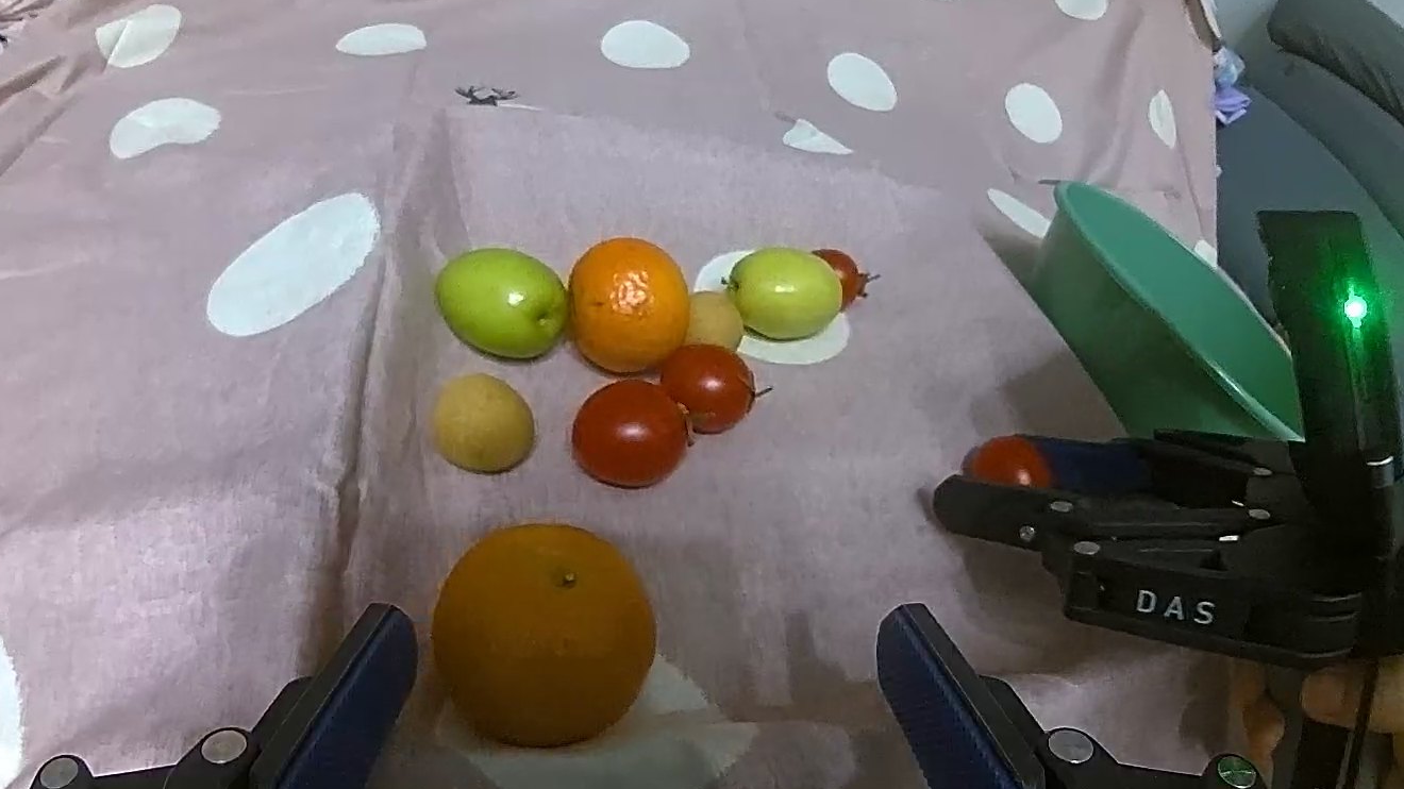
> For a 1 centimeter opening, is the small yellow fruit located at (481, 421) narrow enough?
no
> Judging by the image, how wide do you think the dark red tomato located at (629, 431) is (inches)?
1.2 inches
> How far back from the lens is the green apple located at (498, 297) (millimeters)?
194 millimeters
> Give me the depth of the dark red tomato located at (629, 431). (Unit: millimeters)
176 millimeters
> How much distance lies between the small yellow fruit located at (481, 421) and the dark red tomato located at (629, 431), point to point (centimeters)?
4.0 centimeters
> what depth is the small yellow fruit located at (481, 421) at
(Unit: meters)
0.169 meters
